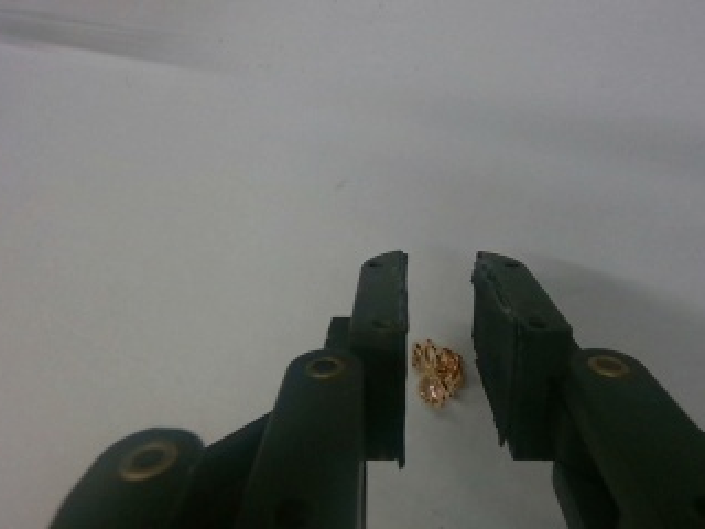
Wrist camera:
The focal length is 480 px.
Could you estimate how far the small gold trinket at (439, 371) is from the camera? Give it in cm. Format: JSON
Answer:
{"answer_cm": 12.6}
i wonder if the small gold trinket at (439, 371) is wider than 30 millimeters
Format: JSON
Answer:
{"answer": false}
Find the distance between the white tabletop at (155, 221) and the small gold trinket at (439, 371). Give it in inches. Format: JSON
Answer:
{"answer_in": 4.9}
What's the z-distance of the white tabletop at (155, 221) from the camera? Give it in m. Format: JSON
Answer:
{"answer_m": 0.180}
